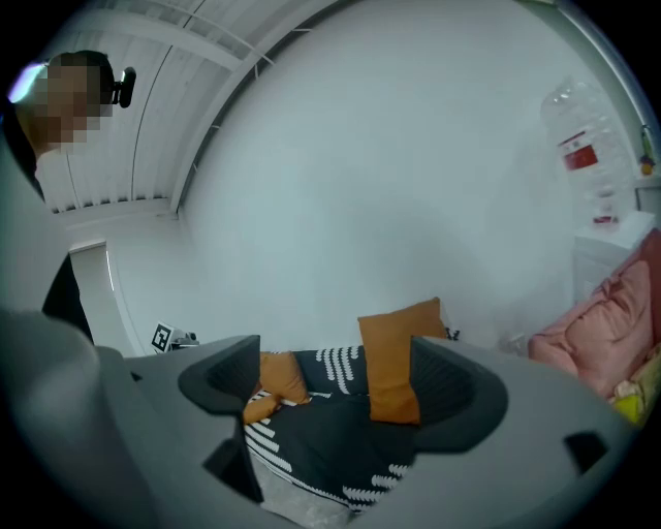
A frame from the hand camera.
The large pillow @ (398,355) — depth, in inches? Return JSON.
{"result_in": 21.1}
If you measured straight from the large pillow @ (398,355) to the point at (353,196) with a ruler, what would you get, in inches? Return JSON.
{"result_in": 27.2}
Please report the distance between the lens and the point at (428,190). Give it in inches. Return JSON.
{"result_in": 20.2}
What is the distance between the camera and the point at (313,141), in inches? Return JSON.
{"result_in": 26.3}
